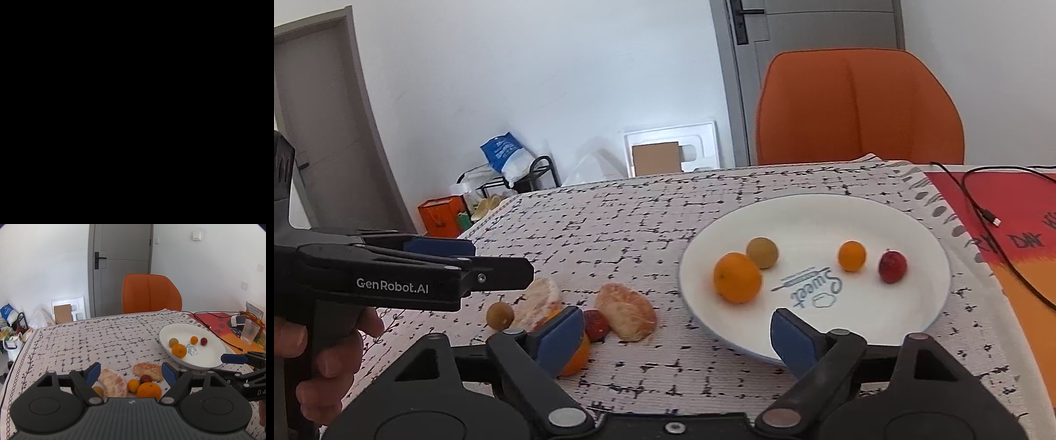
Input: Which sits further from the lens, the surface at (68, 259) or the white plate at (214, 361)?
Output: the surface at (68, 259)
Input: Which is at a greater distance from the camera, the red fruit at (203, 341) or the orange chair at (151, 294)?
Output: the orange chair
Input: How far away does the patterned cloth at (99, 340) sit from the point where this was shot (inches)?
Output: 13.7 in
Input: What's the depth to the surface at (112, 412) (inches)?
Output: 1.9 in
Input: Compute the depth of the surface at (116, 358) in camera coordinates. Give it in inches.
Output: 11.4 in
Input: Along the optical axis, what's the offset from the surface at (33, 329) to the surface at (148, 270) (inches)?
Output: 16.8 in
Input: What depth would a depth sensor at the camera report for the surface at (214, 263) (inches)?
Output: 28.1 in
